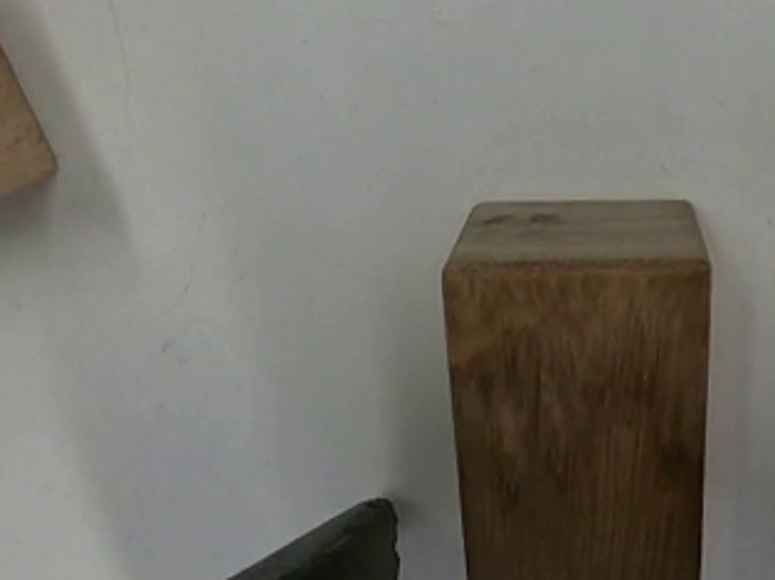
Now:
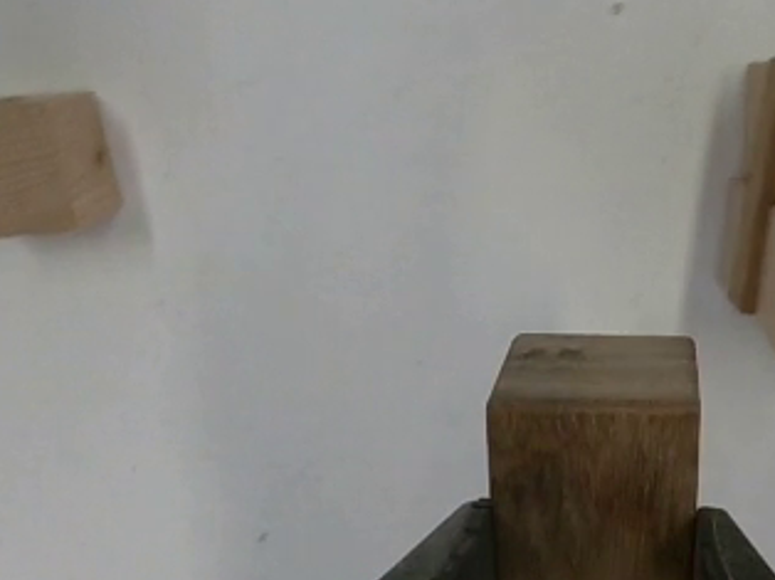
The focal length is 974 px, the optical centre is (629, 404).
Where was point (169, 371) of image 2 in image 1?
[207, 461]
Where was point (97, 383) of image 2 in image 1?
[92, 496]
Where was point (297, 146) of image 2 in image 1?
out of view
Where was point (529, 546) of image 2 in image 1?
moved
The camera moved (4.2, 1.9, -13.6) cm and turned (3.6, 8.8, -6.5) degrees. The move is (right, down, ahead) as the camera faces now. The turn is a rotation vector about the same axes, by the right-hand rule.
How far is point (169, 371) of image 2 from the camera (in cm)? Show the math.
In image 1: (207, 461)
Lens distortion: small
With the camera's turn undone = (207, 461) rotated by (-3.6, -8.8, 6.5) degrees = (5, 469)
Disparity in x = 5 - 169 = -164 px
Pixels from centre = 5 - 629 = -624 px
Depth = (focal length × move right - pixels from centre × move ahead) / disparity = (974 × 4.2 - (-624) × (-13.6)) / (-164) = (4090.8 - 8486.4) / (-164) = -4395.6 / (-164) = 26.8 cm
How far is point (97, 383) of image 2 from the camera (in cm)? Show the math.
In image 1: (92, 496)
Lens distortion: small
With the camera's turn undone = (92, 496) rotated by (-3.6, -8.8, 6.5) degrees = (-139, 494)
Disparity in x = -139 - 97 = -236 px
Pixels from centre = -139 - 629 = -768 px
Depth = (focal length × move right - pixels from centre × move ahead) / disparity = (974 × 4.2 - (-768) × (-13.6)) / (-236) = (4090.8 - 10444.8) / (-236) = -6354 / (-236) = 26.9 cm
